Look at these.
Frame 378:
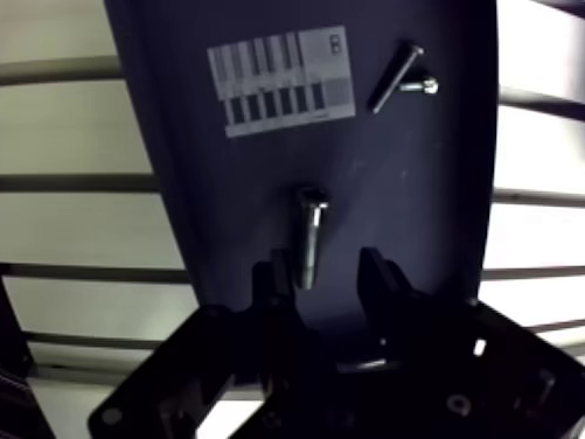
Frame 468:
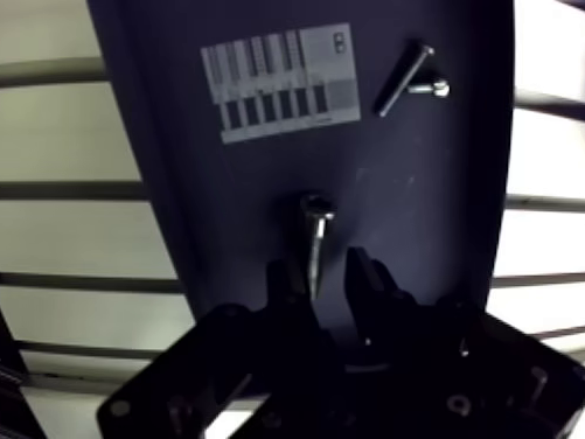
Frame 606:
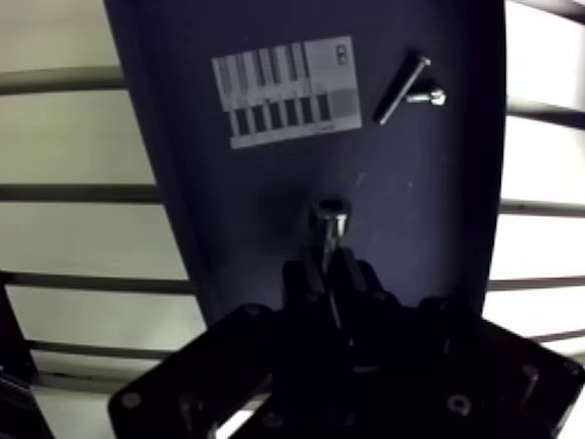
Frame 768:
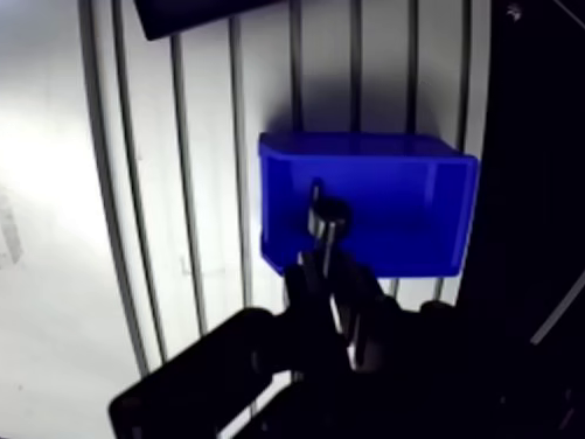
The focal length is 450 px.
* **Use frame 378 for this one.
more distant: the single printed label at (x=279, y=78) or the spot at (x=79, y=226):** spot at (x=79, y=226)
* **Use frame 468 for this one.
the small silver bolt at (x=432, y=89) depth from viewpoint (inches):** 6
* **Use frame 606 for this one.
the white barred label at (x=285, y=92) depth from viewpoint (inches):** 6
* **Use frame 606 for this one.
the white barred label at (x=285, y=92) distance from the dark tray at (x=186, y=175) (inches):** 2
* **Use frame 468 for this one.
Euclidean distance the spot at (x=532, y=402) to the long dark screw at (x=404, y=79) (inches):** 4
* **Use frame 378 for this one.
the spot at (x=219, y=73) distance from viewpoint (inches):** 6
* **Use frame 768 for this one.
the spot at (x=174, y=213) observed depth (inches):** 16
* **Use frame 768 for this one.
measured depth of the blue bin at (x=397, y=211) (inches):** 16
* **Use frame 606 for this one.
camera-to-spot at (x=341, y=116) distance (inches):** 7
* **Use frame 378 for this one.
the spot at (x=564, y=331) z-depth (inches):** 11
